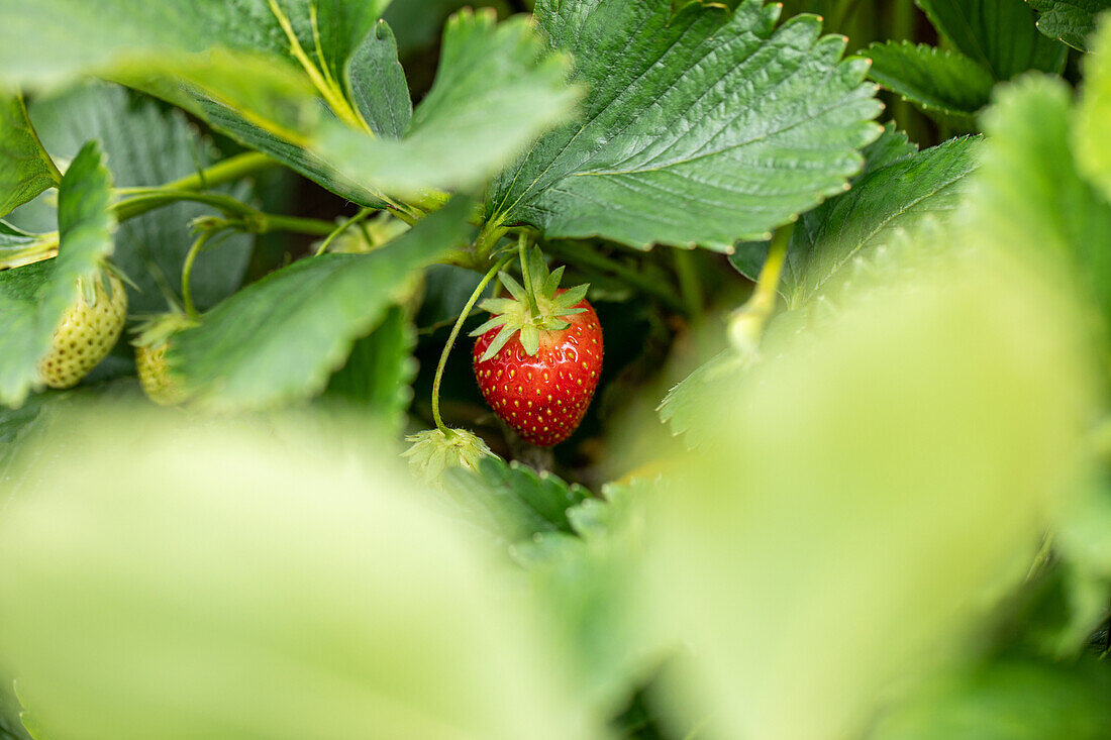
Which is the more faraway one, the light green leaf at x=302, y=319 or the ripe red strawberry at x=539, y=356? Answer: The more distant is the ripe red strawberry.
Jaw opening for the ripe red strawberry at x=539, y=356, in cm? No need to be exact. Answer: The ripe red strawberry at x=539, y=356: about 3 centimetres.
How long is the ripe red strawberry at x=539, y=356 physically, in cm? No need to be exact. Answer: close to 4 centimetres
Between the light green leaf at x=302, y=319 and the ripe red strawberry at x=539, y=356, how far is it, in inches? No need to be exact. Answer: My estimate is 3 inches.
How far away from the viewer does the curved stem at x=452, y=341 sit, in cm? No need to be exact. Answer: Depth: 27 centimetres.
